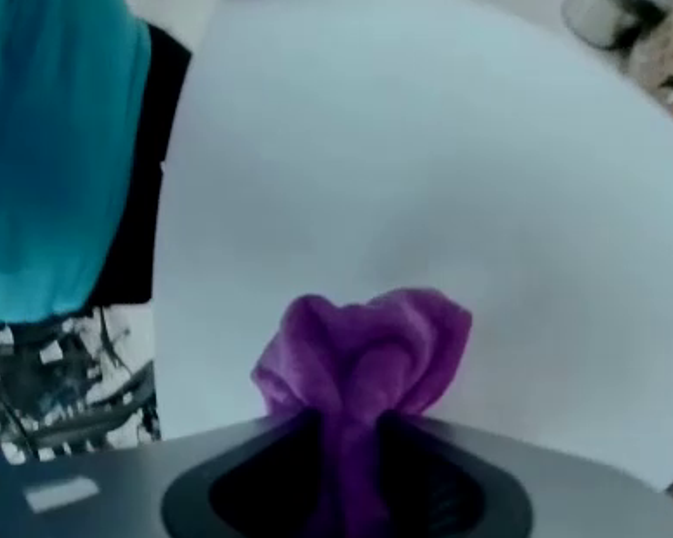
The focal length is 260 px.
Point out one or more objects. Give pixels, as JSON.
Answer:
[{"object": "purple cloth", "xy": [365, 347]}]

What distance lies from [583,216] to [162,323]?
0.401 m

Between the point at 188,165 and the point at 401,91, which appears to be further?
the point at 188,165

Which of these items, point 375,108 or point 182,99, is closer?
point 375,108

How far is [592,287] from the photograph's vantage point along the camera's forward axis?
0.414 feet

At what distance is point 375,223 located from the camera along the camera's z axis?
170 mm

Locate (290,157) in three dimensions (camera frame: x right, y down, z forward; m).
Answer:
(-0.034, -0.082, 0.185)

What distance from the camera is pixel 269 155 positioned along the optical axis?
191 millimetres

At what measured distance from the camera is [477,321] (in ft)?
0.519

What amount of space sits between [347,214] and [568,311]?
6.37 inches

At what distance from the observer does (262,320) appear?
8.52 inches

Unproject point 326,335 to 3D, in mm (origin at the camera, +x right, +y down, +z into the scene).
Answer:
(-4, 27, 103)

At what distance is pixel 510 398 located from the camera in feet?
0.513

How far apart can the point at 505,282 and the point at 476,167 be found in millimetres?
74

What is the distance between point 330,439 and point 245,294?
0.159m

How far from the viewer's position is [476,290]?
0.510 feet

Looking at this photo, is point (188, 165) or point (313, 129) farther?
point (188, 165)

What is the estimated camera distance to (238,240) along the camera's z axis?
0.215 metres
